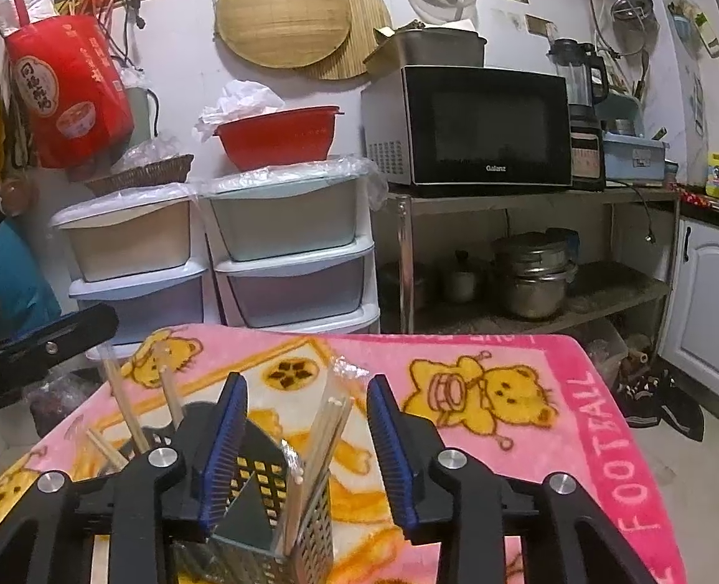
Any caddy in view?
yep
Judge whether the point at column 270, row 391 lies more than 300 mm away from the camera.
yep
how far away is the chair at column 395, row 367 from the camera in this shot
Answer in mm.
no chair in view
Camera-to-blanket at column 559, row 418 range in mm?
421 mm
